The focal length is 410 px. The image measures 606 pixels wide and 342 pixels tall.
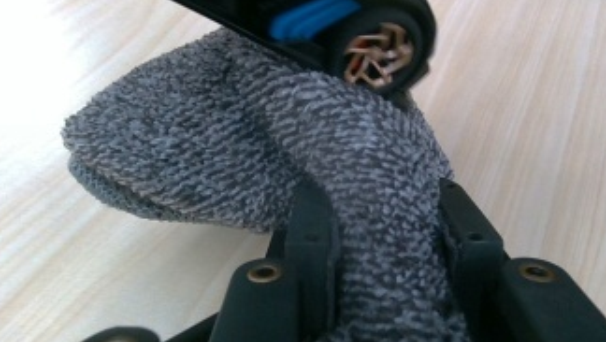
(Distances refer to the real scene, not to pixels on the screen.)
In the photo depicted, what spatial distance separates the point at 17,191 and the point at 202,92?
0.140m

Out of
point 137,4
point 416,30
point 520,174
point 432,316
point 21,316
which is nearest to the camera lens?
point 432,316

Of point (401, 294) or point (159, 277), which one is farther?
point (159, 277)

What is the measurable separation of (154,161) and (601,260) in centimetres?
20.9

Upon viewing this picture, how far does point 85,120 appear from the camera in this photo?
0.334 ft

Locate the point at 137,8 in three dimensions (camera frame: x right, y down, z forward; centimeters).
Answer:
(-10.0, -9.9, 25.9)

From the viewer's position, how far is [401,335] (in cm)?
6.3

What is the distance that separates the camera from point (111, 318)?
0.162 meters

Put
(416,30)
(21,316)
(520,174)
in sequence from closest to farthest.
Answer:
(416,30), (21,316), (520,174)

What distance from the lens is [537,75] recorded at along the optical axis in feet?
0.841

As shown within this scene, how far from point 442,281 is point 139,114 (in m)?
0.075

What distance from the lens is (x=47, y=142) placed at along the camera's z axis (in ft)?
0.663

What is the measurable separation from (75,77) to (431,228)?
0.711ft

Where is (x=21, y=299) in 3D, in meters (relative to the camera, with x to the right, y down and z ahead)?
(-0.108, 0.050, 0.164)

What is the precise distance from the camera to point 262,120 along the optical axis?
88 mm

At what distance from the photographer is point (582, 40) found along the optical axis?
281 mm

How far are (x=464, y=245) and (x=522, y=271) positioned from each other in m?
0.010

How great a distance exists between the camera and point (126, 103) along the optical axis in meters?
0.099

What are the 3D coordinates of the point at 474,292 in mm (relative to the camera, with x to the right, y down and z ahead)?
(29, 21, 67)

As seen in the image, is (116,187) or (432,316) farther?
(116,187)

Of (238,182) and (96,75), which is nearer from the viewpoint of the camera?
(238,182)

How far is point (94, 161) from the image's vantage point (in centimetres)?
9.7
